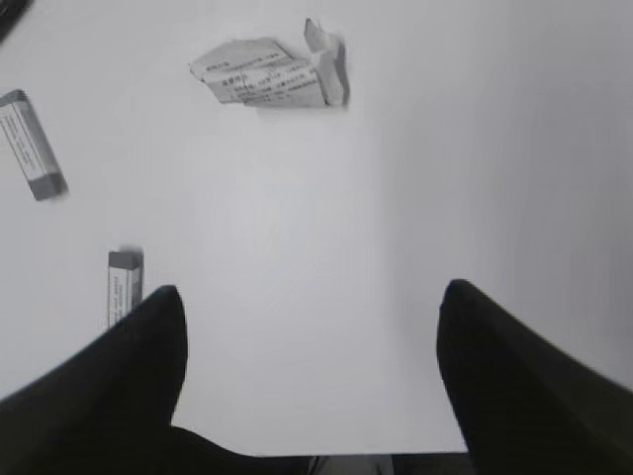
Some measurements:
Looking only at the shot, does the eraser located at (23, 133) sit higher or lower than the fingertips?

higher

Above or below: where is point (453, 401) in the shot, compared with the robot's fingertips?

below

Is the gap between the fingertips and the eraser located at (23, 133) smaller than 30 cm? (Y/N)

Y

